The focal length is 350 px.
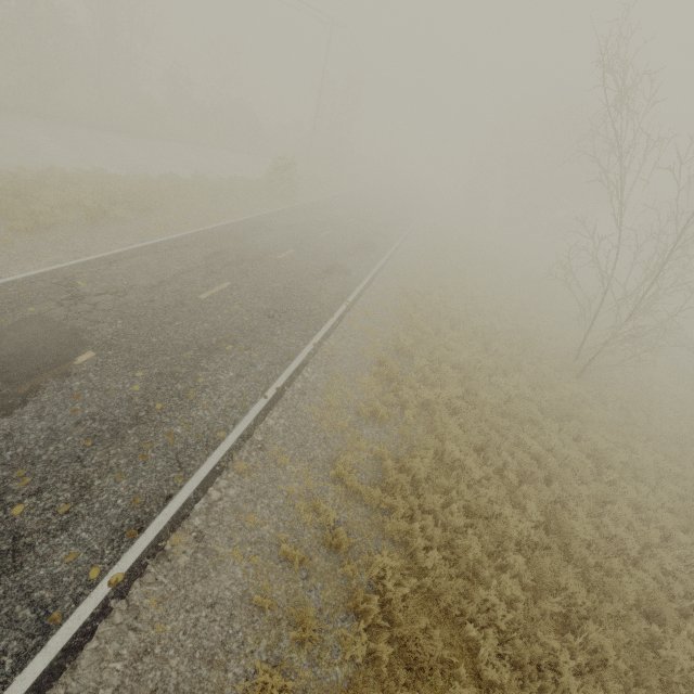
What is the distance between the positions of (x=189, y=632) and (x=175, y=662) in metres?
0.31

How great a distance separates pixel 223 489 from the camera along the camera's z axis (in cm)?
627

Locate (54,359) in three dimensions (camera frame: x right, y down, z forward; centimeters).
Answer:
(-596, 25, 708)

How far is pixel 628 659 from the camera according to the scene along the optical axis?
6.02m

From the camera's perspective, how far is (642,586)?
23.2 ft

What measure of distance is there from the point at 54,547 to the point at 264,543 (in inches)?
112

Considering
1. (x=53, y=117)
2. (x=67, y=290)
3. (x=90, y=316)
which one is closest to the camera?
(x=90, y=316)

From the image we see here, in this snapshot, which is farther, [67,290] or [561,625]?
[67,290]

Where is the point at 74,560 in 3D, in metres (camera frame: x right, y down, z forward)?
(-3.68, 2.87, 4.68)

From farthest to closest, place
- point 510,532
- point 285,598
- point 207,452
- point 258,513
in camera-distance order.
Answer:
point 510,532 → point 207,452 → point 258,513 → point 285,598

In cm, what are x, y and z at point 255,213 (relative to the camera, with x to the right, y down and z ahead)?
(-515, -753, 1950)

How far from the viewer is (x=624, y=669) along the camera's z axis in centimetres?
558

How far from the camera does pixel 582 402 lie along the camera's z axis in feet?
44.7

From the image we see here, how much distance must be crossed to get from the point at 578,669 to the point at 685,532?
705 centimetres

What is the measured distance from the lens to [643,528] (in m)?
8.38

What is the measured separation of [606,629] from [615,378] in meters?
13.2

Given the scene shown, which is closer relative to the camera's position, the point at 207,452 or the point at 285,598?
the point at 285,598

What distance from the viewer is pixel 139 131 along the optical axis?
90.9ft

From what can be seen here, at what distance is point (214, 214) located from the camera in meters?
17.2

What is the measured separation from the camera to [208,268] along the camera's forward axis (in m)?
12.2

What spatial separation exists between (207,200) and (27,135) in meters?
10.9

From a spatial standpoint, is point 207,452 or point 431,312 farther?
point 431,312
